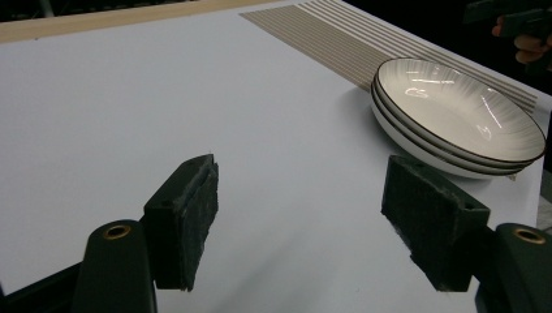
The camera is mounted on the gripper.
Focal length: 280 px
Where in the image can you see any plates?
(456, 118)
depth of the surface at (77, 236)
Reply in plain English.
Somewhere near 17.8 centimetres.
Say the depth of the surface at (104, 171). Reply in plain English.
Its depth is about 21.5 centimetres.
